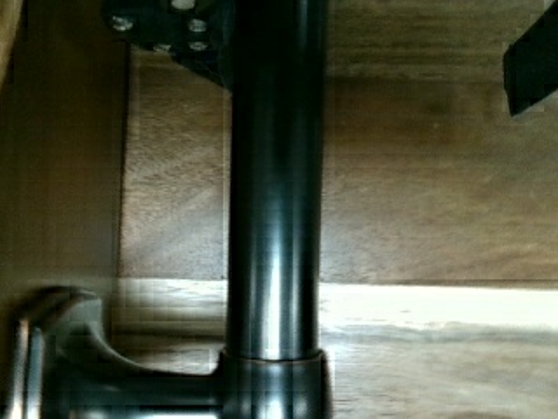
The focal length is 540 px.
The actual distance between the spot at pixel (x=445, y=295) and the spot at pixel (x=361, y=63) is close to 3 inches.
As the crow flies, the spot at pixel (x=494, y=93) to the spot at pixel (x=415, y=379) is 4 inches.
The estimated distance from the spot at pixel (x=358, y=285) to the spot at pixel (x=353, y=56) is 3 inches.
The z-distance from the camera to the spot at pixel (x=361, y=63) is 7 inches.
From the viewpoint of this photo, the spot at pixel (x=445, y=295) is 7 inches away.
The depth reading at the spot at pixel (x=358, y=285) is 7 inches.
